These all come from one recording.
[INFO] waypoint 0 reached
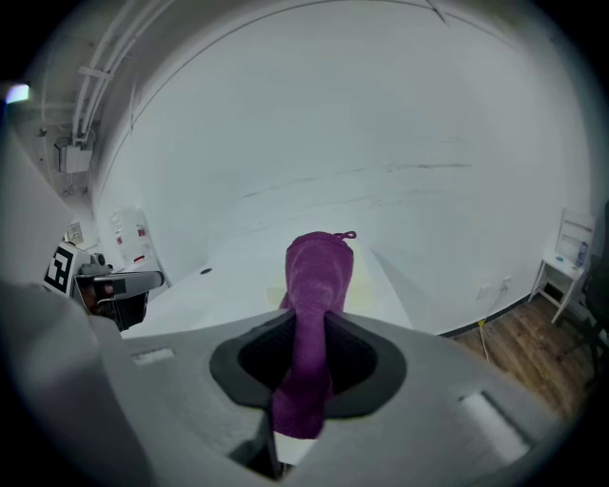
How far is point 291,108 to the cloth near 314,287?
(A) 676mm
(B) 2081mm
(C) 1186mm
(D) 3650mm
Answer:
(A)
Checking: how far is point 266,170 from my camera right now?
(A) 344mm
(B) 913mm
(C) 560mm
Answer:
(C)
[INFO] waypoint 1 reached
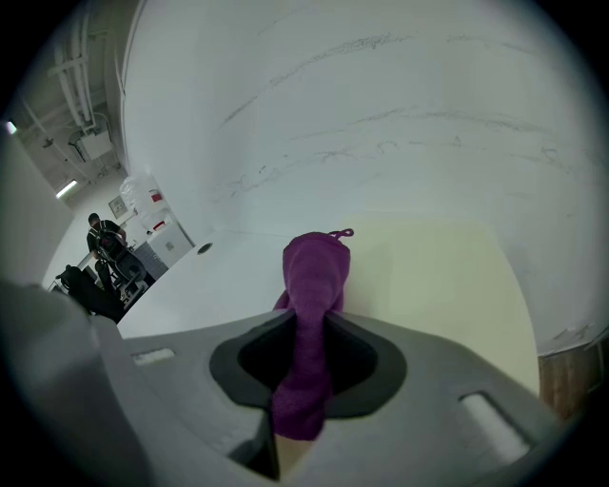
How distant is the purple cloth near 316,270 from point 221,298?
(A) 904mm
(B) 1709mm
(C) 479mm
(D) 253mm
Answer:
(D)
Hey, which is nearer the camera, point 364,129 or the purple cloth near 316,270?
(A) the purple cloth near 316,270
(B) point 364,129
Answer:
(A)
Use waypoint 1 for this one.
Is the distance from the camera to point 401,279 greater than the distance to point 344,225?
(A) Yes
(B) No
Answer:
(B)
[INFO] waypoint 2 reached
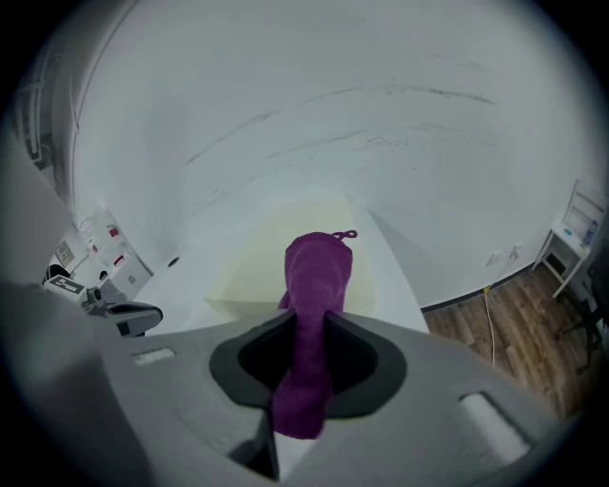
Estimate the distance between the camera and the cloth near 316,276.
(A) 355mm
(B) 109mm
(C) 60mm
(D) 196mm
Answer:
(B)
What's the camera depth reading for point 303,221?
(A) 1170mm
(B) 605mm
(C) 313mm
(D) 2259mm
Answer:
(C)
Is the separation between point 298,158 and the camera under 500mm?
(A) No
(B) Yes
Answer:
(B)
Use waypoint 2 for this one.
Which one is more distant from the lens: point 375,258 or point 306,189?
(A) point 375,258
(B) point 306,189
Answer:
(B)
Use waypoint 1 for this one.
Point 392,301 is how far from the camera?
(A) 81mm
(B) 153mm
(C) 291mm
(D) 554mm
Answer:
(B)
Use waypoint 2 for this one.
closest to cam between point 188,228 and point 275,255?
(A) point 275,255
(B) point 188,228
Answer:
(A)
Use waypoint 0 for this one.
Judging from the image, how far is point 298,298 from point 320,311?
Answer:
19mm
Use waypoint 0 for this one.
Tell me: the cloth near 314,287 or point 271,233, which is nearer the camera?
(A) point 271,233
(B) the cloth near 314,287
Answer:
(B)
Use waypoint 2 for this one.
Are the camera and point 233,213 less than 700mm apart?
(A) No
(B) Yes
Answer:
(B)
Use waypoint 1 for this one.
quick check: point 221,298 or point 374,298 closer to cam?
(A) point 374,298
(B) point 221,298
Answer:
(A)
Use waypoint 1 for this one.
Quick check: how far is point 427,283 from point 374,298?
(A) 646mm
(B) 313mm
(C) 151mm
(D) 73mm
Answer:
(D)
